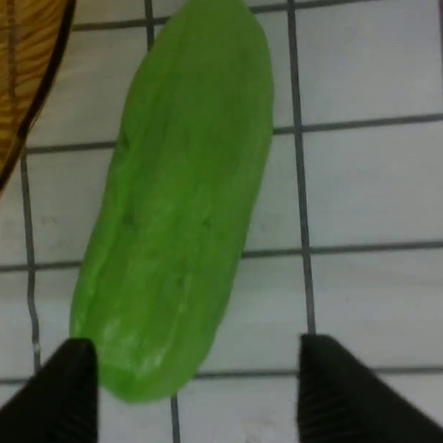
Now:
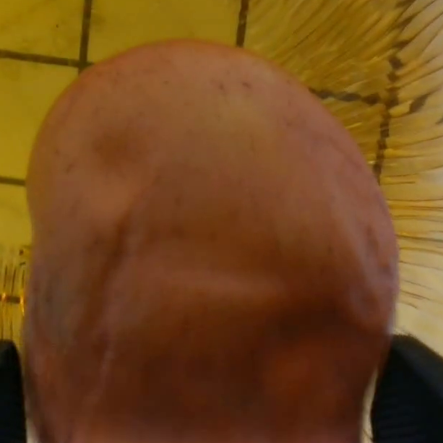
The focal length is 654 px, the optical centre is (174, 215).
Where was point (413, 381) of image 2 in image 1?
on the gripper
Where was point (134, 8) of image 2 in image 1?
out of view
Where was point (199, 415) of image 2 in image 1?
out of view
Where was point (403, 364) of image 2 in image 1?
on the gripper
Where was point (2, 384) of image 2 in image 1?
on the gripper
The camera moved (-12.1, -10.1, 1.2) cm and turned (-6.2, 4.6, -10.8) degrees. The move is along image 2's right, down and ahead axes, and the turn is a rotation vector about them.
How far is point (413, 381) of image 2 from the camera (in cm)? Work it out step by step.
In image 1: it moves with the camera, so can't triangulate
Depth by eye: about 9.9 cm
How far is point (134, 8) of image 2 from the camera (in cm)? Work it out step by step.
In image 1: out of view, so can't triangulate
Depth by eye: about 19.8 cm
